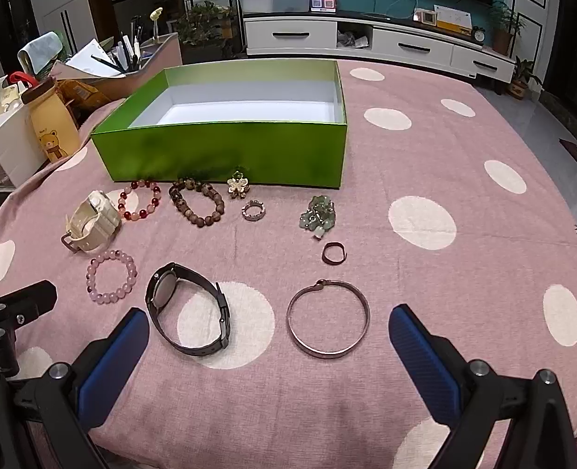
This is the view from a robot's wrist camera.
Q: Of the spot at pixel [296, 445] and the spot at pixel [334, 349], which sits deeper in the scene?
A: The spot at pixel [334, 349].
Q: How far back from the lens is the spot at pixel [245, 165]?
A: 27.5 cm.
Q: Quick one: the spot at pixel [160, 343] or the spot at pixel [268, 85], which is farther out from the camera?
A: The spot at pixel [268, 85].
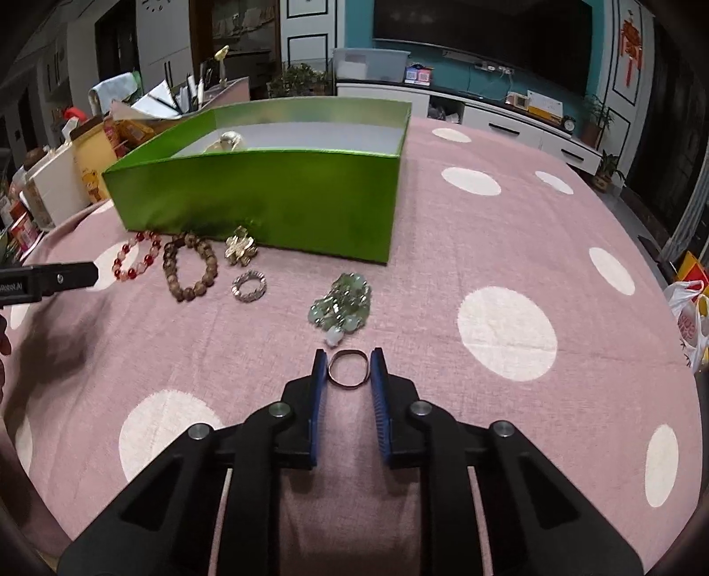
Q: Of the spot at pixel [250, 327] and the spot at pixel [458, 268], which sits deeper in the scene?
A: The spot at pixel [458, 268].
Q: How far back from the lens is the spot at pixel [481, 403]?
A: 11.7 cm.
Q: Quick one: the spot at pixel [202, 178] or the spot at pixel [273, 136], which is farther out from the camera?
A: The spot at pixel [273, 136].
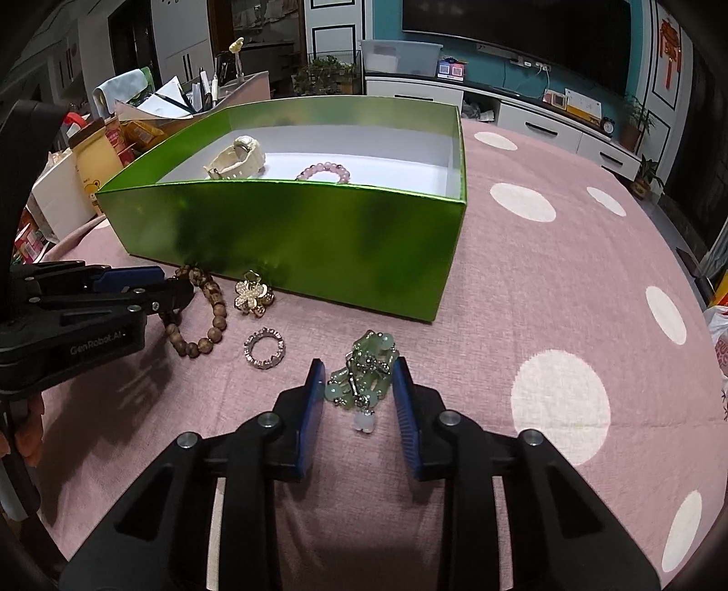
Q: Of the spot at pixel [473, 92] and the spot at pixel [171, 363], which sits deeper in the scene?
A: The spot at pixel [473, 92].
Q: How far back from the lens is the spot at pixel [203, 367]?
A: 13.3 cm.
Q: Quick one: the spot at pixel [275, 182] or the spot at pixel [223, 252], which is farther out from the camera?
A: The spot at pixel [223, 252].
